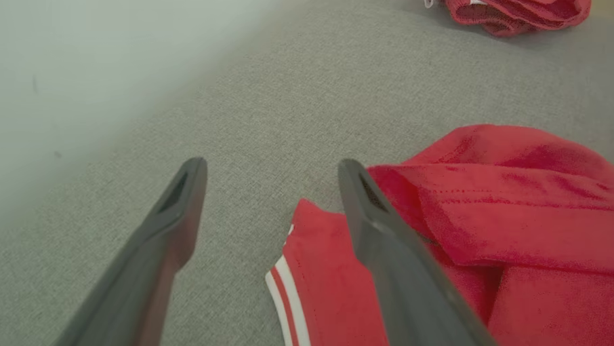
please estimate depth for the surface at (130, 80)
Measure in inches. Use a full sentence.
From where the picture was taken, the surface at (130, 80) is about 15.3 in away.

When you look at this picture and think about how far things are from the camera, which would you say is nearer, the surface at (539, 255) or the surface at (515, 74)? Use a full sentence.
For the surface at (539, 255) versus the surface at (515, 74), closer to the camera is the surface at (539, 255).

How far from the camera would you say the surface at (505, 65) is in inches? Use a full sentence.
Along the camera's viewing axis, the surface at (505, 65) is 13.8 in out.

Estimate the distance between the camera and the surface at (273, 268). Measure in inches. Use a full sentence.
The camera is separated from the surface at (273, 268) by 8.0 in.

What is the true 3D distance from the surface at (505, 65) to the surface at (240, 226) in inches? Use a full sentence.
A straight line from the surface at (505, 65) to the surface at (240, 226) would be 12.3 in long.

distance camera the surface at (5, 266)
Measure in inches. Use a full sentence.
The distance between the lens and the surface at (5, 266) is 7.9 in.

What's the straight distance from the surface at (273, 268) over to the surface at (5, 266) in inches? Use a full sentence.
In the real scene, the surface at (273, 268) and the surface at (5, 266) are separated by 7.2 in, point to point.

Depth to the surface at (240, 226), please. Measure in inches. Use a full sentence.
The surface at (240, 226) is at a depth of 8.8 in.

